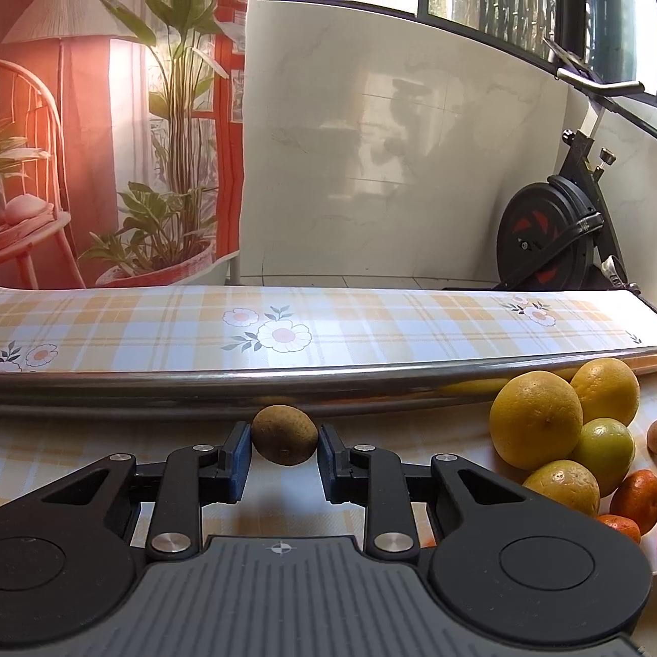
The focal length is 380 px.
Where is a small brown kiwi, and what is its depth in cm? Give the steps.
Pixel: (284, 434)
Edge pixels: (278, 464), (289, 406)
Span in pixels = √((289 − 278)² + (464 − 406)²) = 59 px
Real span ≈ 2.4 cm
Distance from the camera = focal length × real span ÷ span in pixels = 380 × 2.4 ÷ 59 = 15.5 cm
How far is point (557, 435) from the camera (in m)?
0.147
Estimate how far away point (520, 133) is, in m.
1.073
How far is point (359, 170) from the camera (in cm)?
116.9
